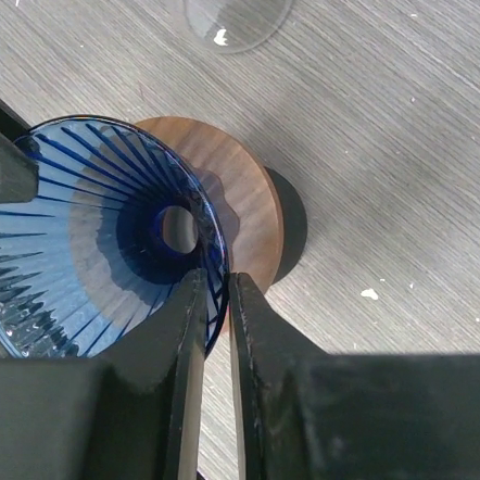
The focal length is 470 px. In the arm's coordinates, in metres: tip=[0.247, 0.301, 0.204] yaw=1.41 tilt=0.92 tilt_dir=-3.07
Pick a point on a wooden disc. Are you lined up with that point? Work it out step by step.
Wooden disc: at (226, 165)
Going straight down, the gripper lands at: (298, 254)
Error right in the image: about -0.009 m
Error up in the image: about 0.043 m
Image right, in the arm's axes = (cos(yaw), sin(yaw)) = (cos(1.41), sin(1.41)) = (0.160, 0.987)
Image up, in the arm's axes = (-sin(yaw), cos(yaw)) = (-0.987, 0.160)
Move = error right * image right + error up * image up = -0.009 * (0.160, 0.987) + 0.043 * (-0.987, 0.160) = (-0.044, -0.002) m
New position = tip + move = (0.247, 0.301) + (-0.044, -0.002) = (0.203, 0.299) m
Distance to move = sqrt((-0.044)^2 + (-0.002)^2) = 0.044 m
Lined up (within 0.02 m)? 0.044 >= 0.02, so no
